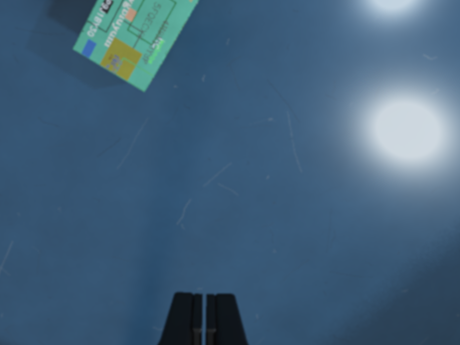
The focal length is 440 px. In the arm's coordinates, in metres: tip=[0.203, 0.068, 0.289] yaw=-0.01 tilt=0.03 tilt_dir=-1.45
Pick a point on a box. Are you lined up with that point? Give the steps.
Box: pixel (142, 7)
Spot straight below the gripper: (206, 88)
Offset right in the image ~ -0.049 m
Offset up in the image ~ 0.074 m
Image right, in the arm's axes = (cos(yaw), sin(yaw)) = (cos(-0.01), sin(-0.01)) = (1.000, -0.010)
Image up, in the arm's axes = (-sin(yaw), cos(yaw)) = (0.010, 1.000)
Move = offset right * image right + offset up * image up = -0.049 * (1.000, -0.010) + 0.074 * (0.010, 1.000) = (-0.048, 0.074) m
Target = tip + move = (0.203, 0.068) + (-0.048, 0.074) = (0.155, 0.142) m
Distance to move = sqrt((-0.048)**2 + 0.074**2) = 0.088 m
Lined up (within 0.02 m)? 0.088 >= 0.02, so no
